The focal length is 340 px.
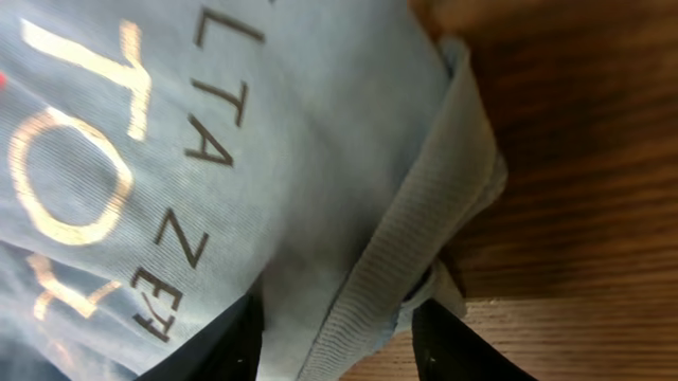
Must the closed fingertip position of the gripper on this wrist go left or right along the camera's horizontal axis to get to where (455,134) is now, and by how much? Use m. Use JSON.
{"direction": "right", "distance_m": 0.026}

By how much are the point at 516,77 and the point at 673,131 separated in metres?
0.032

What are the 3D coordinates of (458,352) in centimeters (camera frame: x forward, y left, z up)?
(6.3, -2.3, -3.0)

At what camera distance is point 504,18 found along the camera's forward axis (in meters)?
0.068

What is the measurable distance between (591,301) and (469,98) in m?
0.062

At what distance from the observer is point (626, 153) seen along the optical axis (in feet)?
0.234

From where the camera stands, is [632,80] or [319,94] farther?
[319,94]

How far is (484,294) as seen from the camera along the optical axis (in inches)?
3.73

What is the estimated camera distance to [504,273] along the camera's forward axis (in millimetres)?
90

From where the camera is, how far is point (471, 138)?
0.246 feet

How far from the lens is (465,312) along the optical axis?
9.8cm

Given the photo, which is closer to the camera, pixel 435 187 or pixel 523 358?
pixel 435 187

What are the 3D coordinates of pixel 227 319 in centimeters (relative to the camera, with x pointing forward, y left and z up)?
(7.6, 2.4, -2.9)

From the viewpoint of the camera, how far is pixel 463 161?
76mm

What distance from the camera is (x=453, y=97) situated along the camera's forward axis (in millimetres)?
73

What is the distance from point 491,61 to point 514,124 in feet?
0.048

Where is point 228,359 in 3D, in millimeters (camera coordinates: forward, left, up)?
(69, 22, -34)

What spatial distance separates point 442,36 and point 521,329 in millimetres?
81

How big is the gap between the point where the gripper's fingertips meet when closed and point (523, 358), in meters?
0.057

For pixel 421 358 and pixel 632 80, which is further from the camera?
pixel 421 358

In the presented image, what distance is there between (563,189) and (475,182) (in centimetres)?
2.0

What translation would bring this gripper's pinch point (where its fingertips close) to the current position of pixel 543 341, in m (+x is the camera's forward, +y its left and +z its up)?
(0.001, -0.059, -0.008)

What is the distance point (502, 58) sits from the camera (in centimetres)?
7.1

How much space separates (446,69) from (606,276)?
64mm
